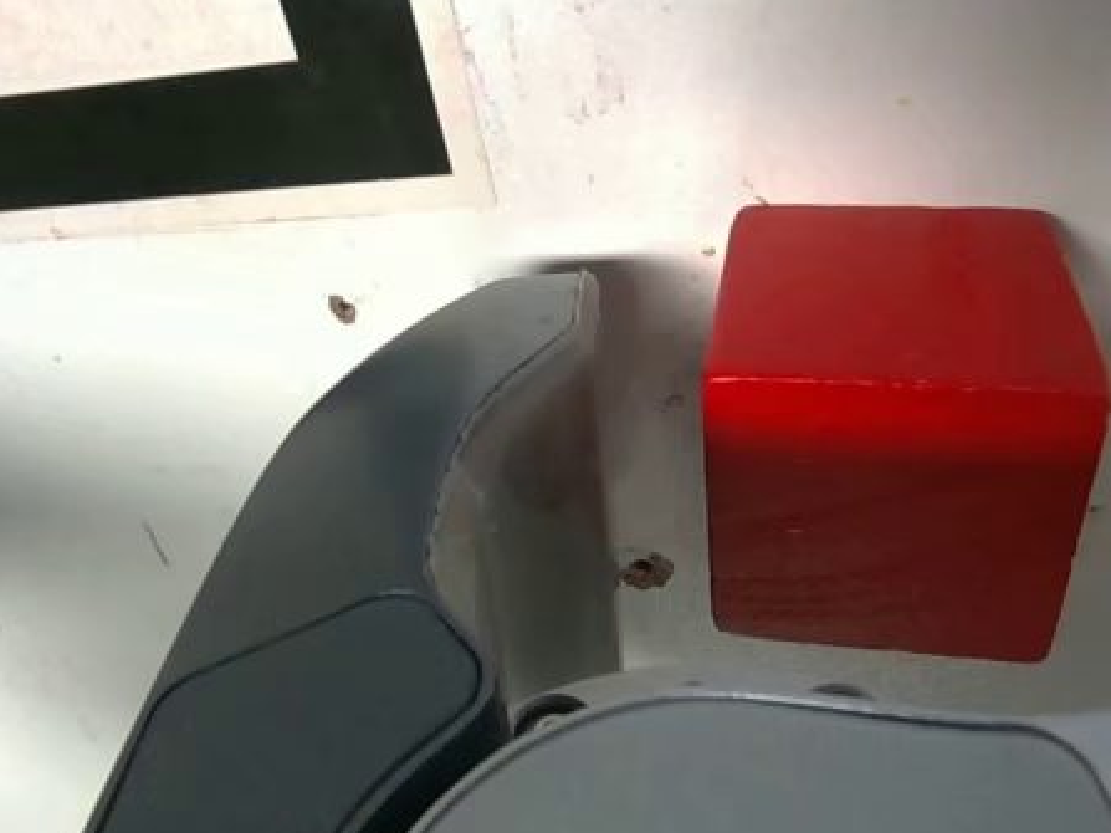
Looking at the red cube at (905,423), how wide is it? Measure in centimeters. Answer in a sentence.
The real width of the red cube at (905,423) is roughly 4.0 centimeters.
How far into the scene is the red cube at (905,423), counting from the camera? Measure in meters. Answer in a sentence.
In camera coordinates, the red cube at (905,423) has a depth of 0.100 meters.
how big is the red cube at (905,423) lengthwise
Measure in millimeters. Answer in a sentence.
The span of the red cube at (905,423) along its longest direction is 56 millimeters.
